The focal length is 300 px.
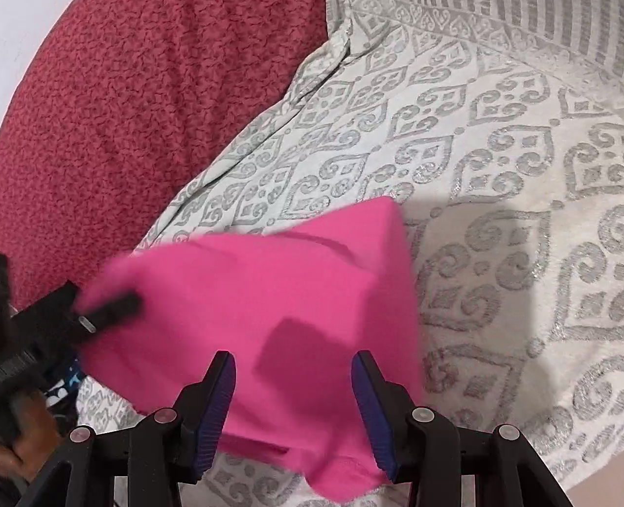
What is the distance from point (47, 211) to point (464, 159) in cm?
74.6

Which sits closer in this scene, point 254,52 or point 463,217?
point 463,217

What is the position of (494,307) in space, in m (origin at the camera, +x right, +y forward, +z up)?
(0.109, 0.154, -0.030)

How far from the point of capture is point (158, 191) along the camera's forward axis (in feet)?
1.763

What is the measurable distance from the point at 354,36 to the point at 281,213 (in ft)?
1.146

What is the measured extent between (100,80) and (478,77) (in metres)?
0.572

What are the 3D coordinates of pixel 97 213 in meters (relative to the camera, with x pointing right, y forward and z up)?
(-0.449, 0.518, 0.095)

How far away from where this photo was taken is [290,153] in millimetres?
423

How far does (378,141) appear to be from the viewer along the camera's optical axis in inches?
12.25

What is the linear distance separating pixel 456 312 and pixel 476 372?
4.0 cm

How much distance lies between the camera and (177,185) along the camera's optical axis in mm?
542

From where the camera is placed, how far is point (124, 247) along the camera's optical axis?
0.589 metres

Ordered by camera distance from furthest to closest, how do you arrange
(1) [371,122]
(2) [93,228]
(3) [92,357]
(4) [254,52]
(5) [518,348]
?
(2) [93,228], (4) [254,52], (1) [371,122], (3) [92,357], (5) [518,348]

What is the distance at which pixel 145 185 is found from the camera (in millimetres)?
520

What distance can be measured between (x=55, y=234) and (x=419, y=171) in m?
0.723

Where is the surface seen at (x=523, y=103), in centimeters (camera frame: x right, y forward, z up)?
(20.4, 21.2, 14.8)

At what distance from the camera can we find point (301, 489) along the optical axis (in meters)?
0.160

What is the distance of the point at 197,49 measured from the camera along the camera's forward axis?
15.69 inches

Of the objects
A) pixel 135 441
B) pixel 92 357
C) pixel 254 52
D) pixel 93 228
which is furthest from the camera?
pixel 93 228

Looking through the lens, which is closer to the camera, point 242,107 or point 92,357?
point 92,357

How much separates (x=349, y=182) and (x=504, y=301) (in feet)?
0.642

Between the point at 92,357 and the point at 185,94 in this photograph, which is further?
the point at 185,94

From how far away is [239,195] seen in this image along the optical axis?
423 millimetres
